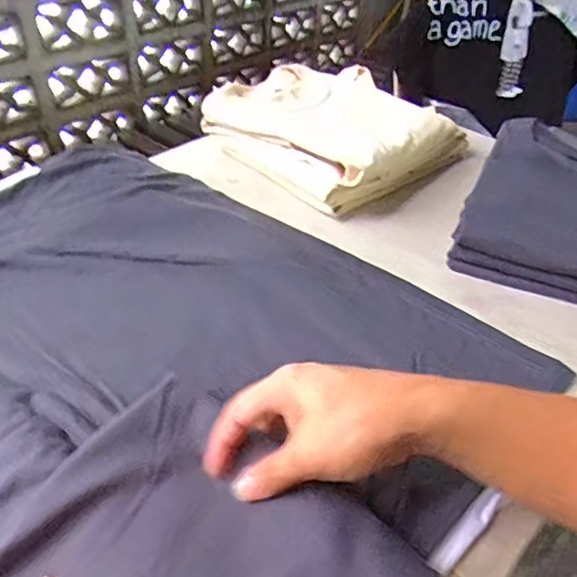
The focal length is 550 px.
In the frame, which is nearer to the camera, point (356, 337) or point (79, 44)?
point (356, 337)

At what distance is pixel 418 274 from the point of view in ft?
1.888

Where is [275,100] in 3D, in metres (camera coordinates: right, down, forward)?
(-0.018, -0.253, 0.741)

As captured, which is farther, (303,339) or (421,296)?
(421,296)

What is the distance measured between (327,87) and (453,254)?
361 millimetres

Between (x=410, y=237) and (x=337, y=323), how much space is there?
211 mm

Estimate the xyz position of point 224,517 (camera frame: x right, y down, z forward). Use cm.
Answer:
(-3.9, 14.0, 33.7)

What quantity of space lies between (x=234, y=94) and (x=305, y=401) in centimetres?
51.9

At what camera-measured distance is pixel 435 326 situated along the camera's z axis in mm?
520

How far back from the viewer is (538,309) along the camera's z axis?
552 mm

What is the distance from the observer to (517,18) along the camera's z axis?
4.442 feet

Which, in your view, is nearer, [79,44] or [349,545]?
[349,545]

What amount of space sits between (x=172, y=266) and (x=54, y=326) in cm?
12.5

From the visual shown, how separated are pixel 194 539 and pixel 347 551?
0.297 feet

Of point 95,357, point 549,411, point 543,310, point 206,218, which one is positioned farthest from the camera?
point 206,218

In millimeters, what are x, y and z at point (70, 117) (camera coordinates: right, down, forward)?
(-975, -766, 2463)

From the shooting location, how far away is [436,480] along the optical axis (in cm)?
37.1

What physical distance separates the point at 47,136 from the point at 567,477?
2.560 m

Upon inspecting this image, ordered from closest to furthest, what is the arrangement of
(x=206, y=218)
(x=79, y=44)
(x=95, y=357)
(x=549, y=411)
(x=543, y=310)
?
(x=549, y=411)
(x=95, y=357)
(x=543, y=310)
(x=206, y=218)
(x=79, y=44)

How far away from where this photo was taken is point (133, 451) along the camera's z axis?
0.364 m

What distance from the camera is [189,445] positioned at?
0.367 metres

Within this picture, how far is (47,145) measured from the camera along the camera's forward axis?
2444 millimetres

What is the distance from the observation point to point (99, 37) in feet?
7.690
